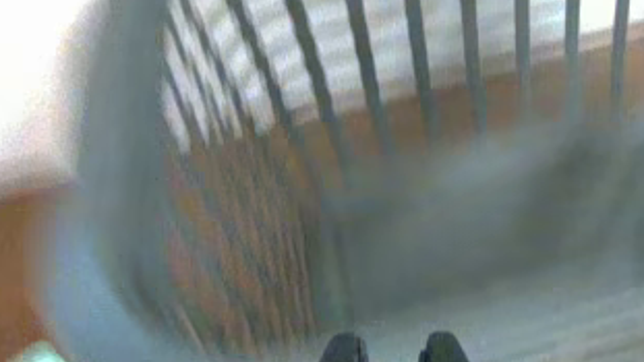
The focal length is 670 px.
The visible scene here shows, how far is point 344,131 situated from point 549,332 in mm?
295

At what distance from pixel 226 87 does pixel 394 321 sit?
0.187 meters

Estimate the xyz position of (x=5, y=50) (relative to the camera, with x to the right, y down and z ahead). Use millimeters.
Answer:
(-240, -101, 549)

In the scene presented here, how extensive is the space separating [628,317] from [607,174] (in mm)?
332

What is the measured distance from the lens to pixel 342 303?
18.36 inches

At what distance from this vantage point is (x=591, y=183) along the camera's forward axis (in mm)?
482

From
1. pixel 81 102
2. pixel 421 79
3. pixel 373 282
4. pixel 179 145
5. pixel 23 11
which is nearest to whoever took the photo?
pixel 81 102

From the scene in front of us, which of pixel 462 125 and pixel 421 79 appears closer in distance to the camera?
pixel 421 79

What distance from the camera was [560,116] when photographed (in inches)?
19.03

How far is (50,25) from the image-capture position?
21.11 inches

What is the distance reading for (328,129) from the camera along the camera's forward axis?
45.9cm

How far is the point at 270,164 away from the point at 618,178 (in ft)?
0.843

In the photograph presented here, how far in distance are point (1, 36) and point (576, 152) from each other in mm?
447

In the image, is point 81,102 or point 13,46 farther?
point 13,46

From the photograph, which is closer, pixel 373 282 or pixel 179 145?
pixel 179 145

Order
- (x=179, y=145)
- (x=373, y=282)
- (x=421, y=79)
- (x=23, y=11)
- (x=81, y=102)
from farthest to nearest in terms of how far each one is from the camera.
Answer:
(x=23, y=11)
(x=373, y=282)
(x=421, y=79)
(x=179, y=145)
(x=81, y=102)

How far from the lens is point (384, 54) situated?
1.381 ft

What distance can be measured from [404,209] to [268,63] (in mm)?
163

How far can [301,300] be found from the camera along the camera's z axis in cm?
44.5

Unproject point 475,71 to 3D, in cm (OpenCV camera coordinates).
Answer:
(10.4, -7.4, 44.1)

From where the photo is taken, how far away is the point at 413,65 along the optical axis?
1.411 feet

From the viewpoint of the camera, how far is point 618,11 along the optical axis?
0.418 m

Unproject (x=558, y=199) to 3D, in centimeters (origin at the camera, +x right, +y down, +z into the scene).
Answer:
(17.4, 1.4, 48.0)
